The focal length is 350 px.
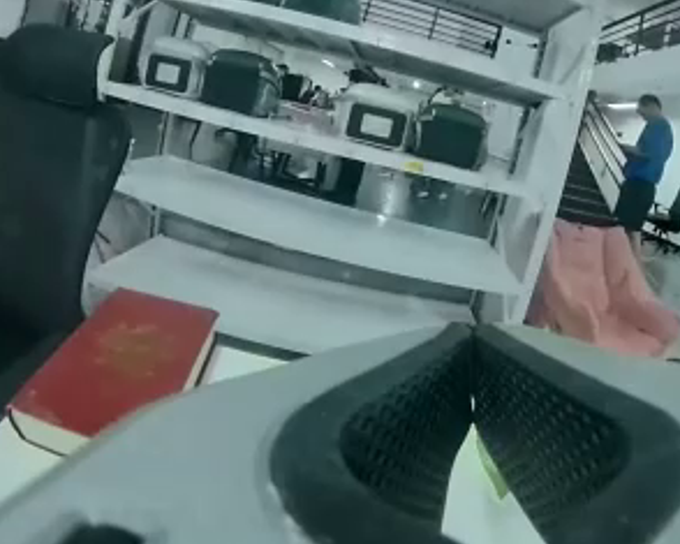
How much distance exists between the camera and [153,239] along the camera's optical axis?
217.6 cm

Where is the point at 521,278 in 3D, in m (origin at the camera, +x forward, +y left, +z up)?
(1.414, -0.768, -0.067)

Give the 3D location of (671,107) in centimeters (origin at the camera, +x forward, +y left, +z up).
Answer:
(343.1, -520.5, 232.8)

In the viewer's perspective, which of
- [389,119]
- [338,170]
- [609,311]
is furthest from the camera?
[338,170]

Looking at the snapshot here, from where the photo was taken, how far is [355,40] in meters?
1.089

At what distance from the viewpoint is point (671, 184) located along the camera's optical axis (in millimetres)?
3670

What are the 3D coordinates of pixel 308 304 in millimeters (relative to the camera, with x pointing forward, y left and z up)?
(1961, 162, -169)

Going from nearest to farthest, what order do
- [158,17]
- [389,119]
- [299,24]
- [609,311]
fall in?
[299,24] < [389,119] < [609,311] < [158,17]

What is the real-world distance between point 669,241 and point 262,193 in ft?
17.506

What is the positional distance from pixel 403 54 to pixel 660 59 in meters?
4.786

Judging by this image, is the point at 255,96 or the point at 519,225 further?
the point at 519,225

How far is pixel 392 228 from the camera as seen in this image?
1801mm

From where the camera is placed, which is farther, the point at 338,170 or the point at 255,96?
the point at 338,170

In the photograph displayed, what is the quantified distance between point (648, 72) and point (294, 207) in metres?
5.225

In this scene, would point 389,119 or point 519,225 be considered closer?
point 389,119

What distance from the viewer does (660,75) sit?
111.88 inches

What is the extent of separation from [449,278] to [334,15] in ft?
3.872

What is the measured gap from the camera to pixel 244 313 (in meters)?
1.796

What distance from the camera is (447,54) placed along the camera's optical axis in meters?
1.062

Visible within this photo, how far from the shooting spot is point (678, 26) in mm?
2517

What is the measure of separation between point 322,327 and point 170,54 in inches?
56.20

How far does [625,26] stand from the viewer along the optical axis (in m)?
3.587

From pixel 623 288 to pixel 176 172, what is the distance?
2.419 metres
